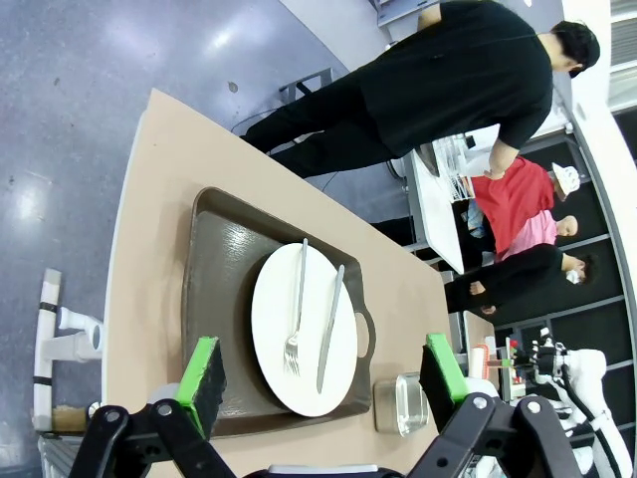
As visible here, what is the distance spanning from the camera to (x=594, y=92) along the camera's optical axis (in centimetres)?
302.9

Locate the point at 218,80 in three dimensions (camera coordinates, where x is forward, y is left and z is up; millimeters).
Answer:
(1818, 553, 911)

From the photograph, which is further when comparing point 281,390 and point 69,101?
point 69,101

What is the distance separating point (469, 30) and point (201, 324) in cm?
109.4

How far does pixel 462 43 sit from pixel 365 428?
1.073 meters

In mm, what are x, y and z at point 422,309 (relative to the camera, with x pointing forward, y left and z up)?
(1014, -304, -189)

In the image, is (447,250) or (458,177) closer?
(447,250)

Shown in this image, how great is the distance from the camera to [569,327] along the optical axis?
320.7cm

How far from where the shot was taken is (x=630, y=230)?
9.192ft

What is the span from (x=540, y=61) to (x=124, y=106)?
5.092 ft

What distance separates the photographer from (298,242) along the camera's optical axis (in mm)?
557

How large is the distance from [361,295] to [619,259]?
3846 millimetres

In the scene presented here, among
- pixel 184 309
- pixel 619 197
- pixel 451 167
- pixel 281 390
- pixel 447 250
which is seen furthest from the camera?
pixel 619 197

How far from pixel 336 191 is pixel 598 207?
300.3cm

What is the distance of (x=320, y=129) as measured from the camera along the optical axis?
4.467 ft

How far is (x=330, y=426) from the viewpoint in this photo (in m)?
0.530

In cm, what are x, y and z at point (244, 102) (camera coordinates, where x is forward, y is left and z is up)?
(196.5, 42.9, 82.6)

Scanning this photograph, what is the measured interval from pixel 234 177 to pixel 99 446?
1.489 ft

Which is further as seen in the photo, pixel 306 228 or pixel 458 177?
pixel 458 177

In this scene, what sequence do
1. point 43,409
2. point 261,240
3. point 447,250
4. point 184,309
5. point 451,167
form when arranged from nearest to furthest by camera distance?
point 184,309, point 261,240, point 43,409, point 447,250, point 451,167

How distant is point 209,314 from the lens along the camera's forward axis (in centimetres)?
40.0

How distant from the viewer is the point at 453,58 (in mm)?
957

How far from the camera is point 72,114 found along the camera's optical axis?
1072mm
